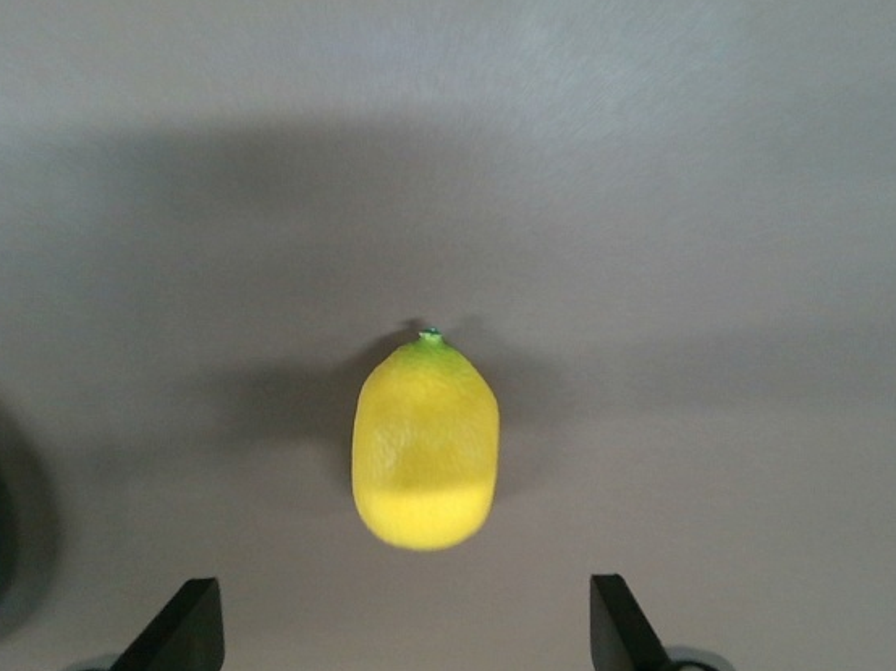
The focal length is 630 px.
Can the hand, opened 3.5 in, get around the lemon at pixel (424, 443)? Yes
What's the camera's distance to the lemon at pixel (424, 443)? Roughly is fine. About 24 cm from the camera.
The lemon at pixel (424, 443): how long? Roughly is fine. My estimate is 9 cm.
